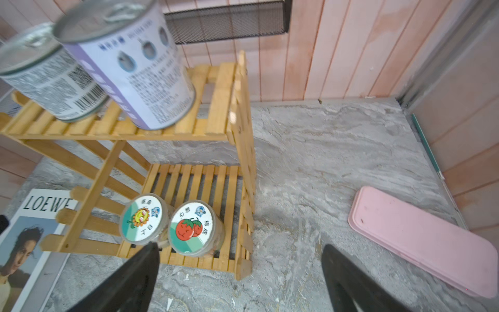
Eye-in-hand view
How far to the left or right of where the gripper is pointing is the pink tray @ x=421, y=243 in cm?

right 31.9 cm

At what distance from the camera does the pink tray @ x=421, y=243 appear in cm?

30.7 cm

